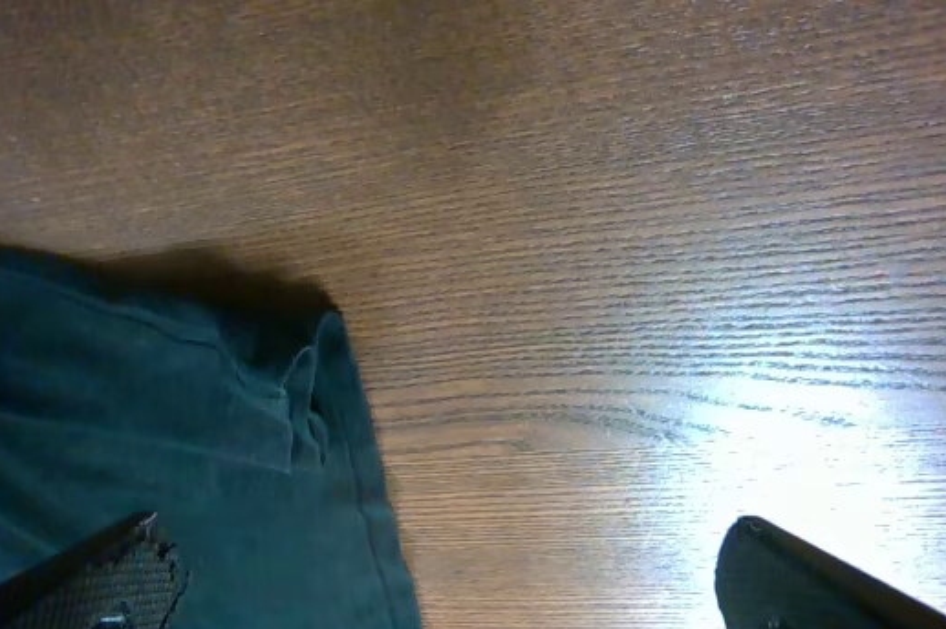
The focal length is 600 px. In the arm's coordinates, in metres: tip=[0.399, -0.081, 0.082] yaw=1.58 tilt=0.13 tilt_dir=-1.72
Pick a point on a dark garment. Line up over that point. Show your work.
Dark garment: pixel (77, 405)
Going straight down, the gripper lands at: (484, 324)
Offset right in the picture ≈ -0.144 m
Offset up in the picture ≈ -0.041 m
Picture right, in the arm's axes = (cos(yaw), sin(yaw)) = (cos(1.58), sin(1.58)) = (-0.009, 1.000)
Picture up, in the arm's axes = (-sin(yaw), cos(yaw)) = (-1.000, -0.009)
Move = offset right × picture right + offset up × picture up = -0.144 × (-0.009, 1.000) + (-0.041) × (-1.000, -0.009) = (0.042, -0.144) m
New position = tip + move = (0.399, -0.081) + (0.042, -0.144) = (0.441, -0.225) m
Length of the move = √(0.042² + (-0.144)²) = 0.150 m
Already lined up (within 0.02 m)? 0.150 ≥ 0.02, so no
